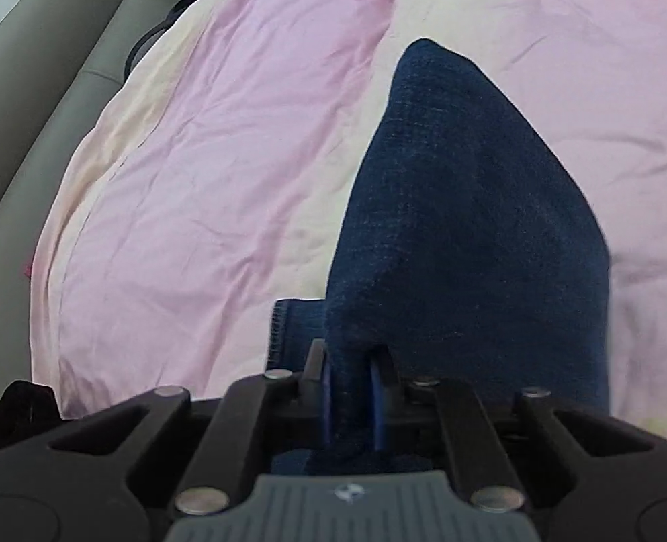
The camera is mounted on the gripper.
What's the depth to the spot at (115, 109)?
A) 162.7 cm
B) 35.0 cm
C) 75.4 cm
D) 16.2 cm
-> C
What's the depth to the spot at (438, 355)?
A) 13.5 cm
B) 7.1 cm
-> A
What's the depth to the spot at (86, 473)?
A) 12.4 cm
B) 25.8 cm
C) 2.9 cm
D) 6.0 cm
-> D
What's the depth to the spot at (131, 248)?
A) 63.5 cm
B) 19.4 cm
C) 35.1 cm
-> A
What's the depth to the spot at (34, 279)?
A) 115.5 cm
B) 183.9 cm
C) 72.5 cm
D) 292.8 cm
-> C
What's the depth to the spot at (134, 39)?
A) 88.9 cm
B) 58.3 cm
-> A
